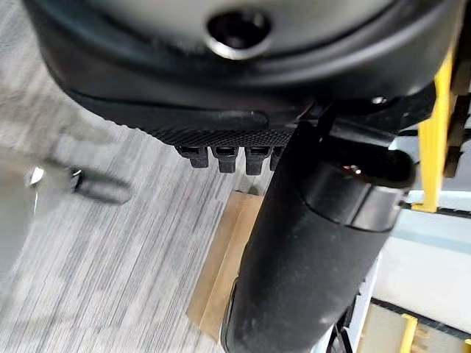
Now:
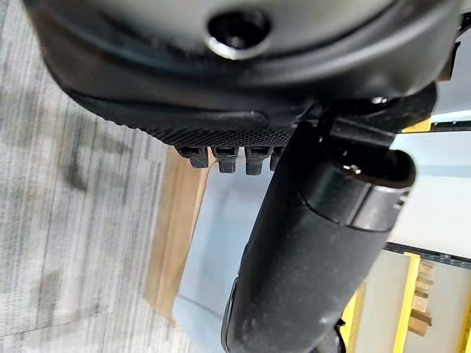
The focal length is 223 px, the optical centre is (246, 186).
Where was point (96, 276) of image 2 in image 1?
[160, 287]
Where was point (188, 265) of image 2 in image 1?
hidden
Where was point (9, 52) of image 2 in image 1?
hidden
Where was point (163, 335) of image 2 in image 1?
out of view
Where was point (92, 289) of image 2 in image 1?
[155, 297]
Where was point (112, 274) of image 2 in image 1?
[170, 288]
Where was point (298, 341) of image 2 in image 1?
on the gripper
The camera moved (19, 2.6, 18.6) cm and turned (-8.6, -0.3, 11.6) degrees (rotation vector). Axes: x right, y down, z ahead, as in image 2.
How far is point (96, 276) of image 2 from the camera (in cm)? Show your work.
In image 1: (160, 287)
Lens distortion: small
Corrected for the turn = (160, 287) rotated by (8.6, 0.3, -11.6) degrees = (184, 263)
Parallax in x = 184 - 96 = 88 px
Pixels from centre = 184 - 246 = -62 px
Depth = (focal length * move right - pixels from centre * move ahead) / parallax = (223 * 19 - (-62) * 18.6) / 88 = (4237 - (-1153.2)) / 88 = 5390.2 / 88 = 61.3 cm
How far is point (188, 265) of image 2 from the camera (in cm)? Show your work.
In image 1: hidden, so can't triangulate
Estimated depth ≈ 56.3 cm
